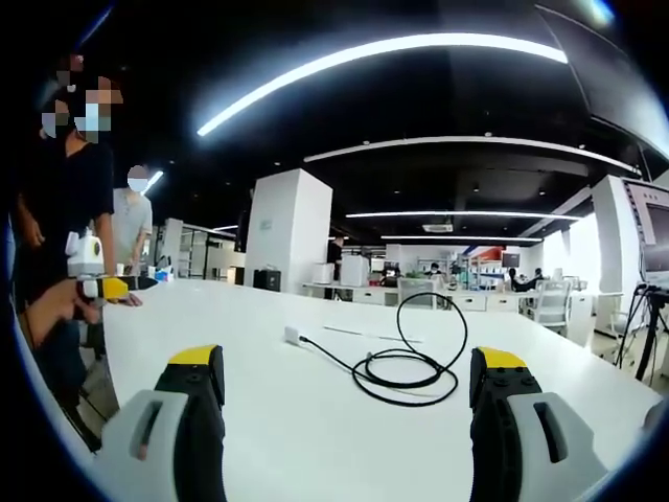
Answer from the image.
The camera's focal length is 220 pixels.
For the surface at <390, 331> and the surface at <450, 103>, whose distance to the camera is larger?
Answer: The surface at <450, 103>.
camera distance: the surface at <275, 205> less than the surface at <335, 232>?
Answer: Yes.
What distance separates the surface at <390, 331> from the surface at <170, 222>? Use meters.
Answer: 6.98 m.
Is the surface at <501, 346> nearer to the camera than the surface at <170, 222>, or the other way round?
Answer: The surface at <501, 346>.
Check whether the distance from the camera to the surface at <464, 161> is below 5 m.
Answer: Yes.
Measure how far the surface at <464, 161> and the surface at <335, 232> are from each other. Use meters.
Answer: 3.88 m.
